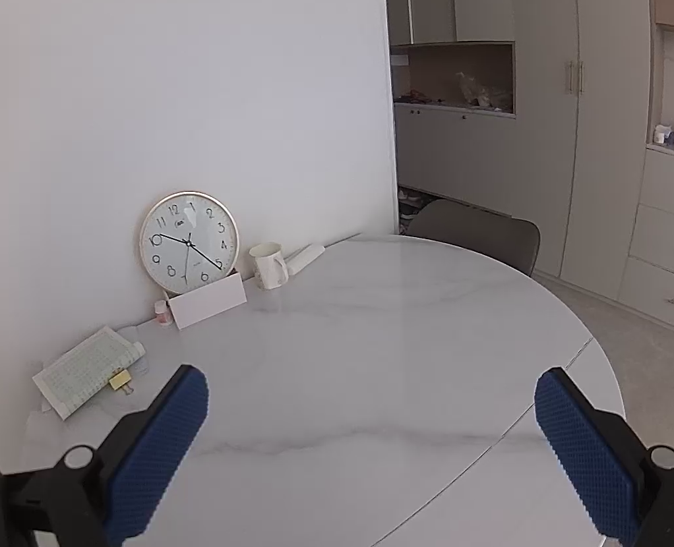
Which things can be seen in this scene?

A marble-patterned table, a round clock, a white mug, a white box-like object, a small pink-and-white container, printed paper with a yellow binder clip, a grey chair, cabinets and two blue gripper pads.

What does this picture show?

A gripper with blue pads reaches over a white marble-patterned table beside a wall, with a clock and a few small items along the table's edge and cabinets in the background.

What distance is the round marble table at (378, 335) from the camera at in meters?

Roughly 0.864 metres.

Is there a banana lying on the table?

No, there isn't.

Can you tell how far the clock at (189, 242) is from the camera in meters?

Roughly 0.973 metres.

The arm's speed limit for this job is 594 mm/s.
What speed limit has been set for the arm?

594 mm/s

